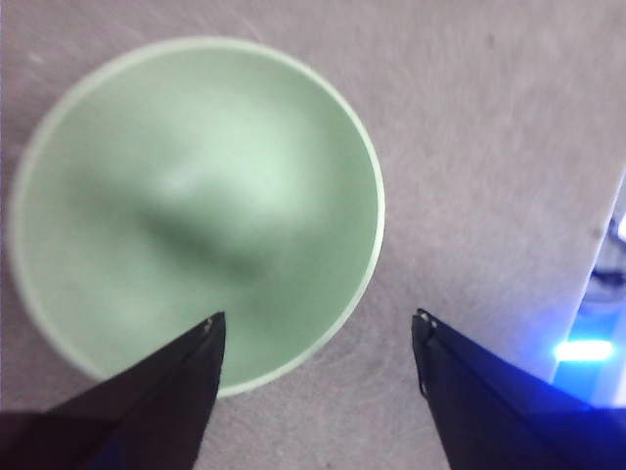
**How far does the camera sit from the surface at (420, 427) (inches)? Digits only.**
2.8

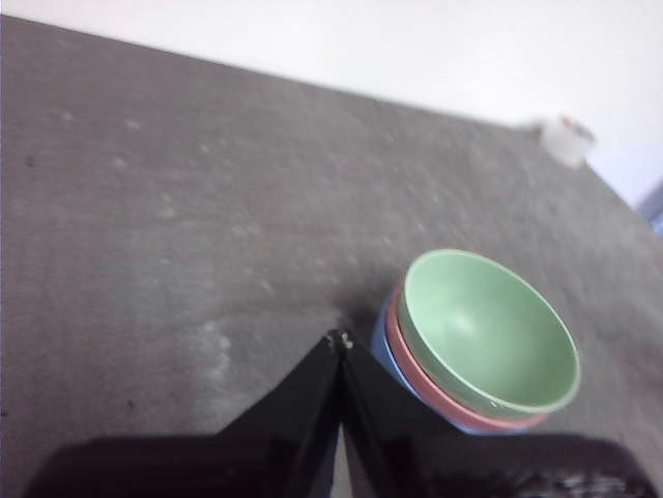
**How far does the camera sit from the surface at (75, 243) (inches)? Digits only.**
15.6

